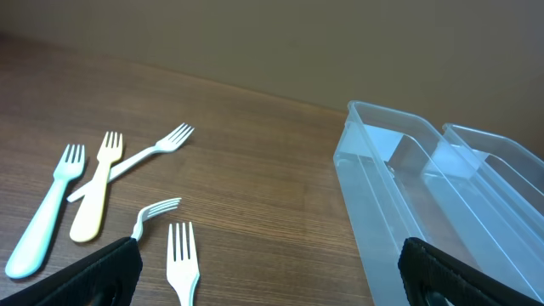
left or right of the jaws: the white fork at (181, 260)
Left.
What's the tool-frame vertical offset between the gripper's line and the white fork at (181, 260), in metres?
Down 0.124 m.
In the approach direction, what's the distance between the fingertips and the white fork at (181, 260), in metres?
0.110 m.
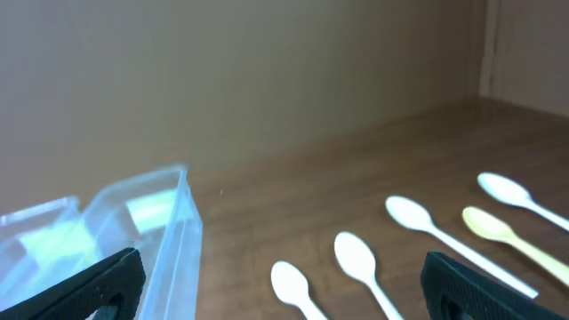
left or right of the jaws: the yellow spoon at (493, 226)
Right.
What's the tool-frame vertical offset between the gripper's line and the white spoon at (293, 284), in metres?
Down 0.176 m.
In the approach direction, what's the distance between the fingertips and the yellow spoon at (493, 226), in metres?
0.180 m.
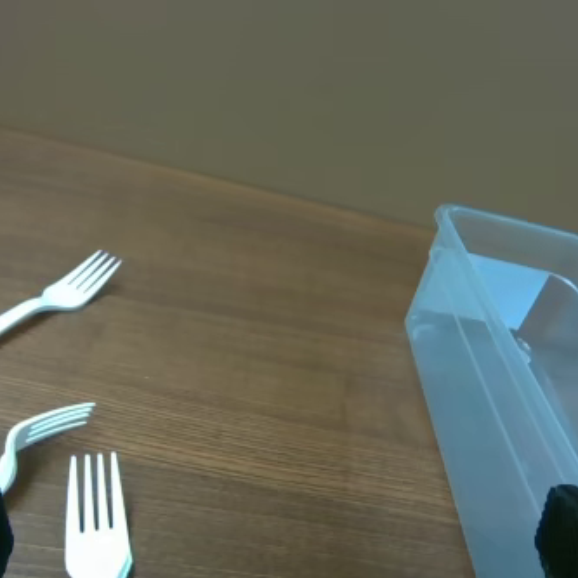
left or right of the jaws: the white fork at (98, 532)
Left.
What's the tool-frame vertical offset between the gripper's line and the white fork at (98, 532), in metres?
Down 0.123 m.
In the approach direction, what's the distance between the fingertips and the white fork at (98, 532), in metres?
0.109 m.
